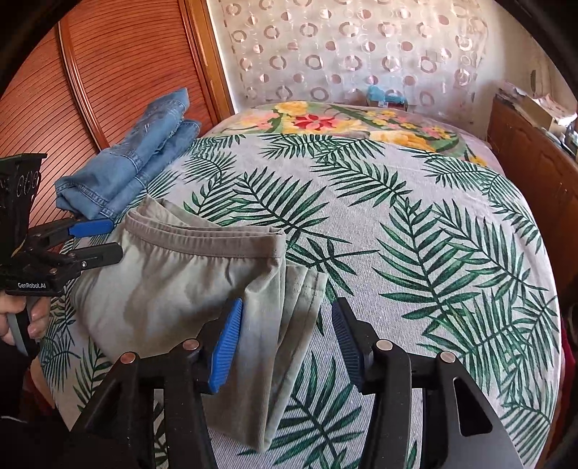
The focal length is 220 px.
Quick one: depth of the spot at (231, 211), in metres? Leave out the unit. 0.248
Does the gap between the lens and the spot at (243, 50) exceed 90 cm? yes
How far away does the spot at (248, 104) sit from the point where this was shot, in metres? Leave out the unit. 2.100
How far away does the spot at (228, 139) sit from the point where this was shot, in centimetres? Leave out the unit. 38.6
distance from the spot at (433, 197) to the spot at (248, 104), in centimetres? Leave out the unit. 242.8
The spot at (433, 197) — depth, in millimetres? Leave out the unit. 214
